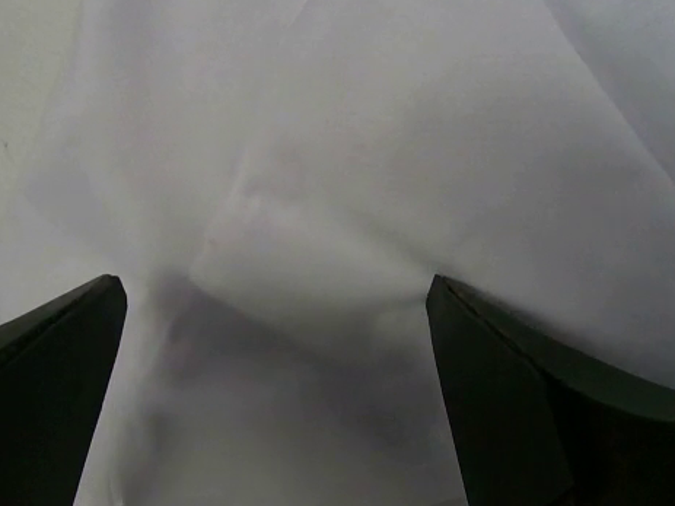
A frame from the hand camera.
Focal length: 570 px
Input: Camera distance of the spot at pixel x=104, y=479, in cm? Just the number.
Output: 20
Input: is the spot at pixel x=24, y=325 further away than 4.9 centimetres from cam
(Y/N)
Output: Y
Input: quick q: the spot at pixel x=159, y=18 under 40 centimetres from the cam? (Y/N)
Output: Y
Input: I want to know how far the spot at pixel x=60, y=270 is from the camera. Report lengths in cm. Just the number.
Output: 21
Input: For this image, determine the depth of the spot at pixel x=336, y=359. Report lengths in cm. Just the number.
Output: 17
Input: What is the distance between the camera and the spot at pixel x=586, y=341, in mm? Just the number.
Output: 138
